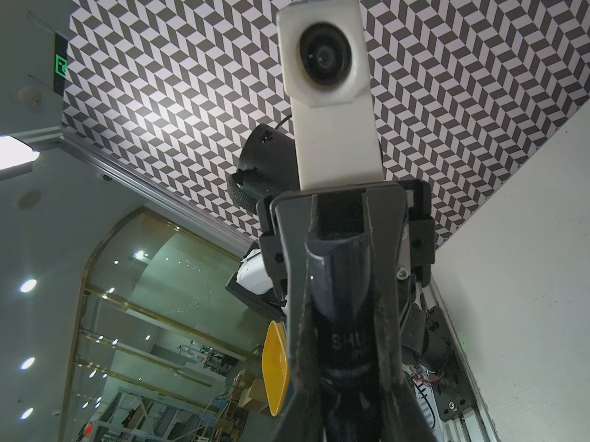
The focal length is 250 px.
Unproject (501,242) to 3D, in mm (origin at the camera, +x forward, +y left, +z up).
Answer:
(413, -394, -38)

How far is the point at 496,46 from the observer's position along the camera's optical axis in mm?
421

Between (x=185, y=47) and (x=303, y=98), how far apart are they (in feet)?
1.745

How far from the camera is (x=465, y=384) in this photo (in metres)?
0.347

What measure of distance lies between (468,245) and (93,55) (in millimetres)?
847

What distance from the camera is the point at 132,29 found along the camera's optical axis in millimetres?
535

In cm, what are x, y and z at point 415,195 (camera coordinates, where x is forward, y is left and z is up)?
(13.3, -7.0, 1.3)

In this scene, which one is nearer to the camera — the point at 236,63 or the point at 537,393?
the point at 537,393

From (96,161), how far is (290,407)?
2.518 feet

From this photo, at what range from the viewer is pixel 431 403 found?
2.39 inches

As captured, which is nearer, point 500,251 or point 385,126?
point 500,251

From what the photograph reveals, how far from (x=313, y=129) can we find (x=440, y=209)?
59.0cm

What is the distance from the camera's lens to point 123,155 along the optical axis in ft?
2.197

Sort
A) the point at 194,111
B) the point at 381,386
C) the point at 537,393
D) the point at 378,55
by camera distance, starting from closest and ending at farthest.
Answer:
the point at 381,386 < the point at 537,393 < the point at 378,55 < the point at 194,111

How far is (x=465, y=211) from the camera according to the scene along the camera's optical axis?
0.572 metres

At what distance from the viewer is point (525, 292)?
332mm

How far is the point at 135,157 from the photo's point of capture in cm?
66.7

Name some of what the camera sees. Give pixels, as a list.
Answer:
- lipstick (343, 299)
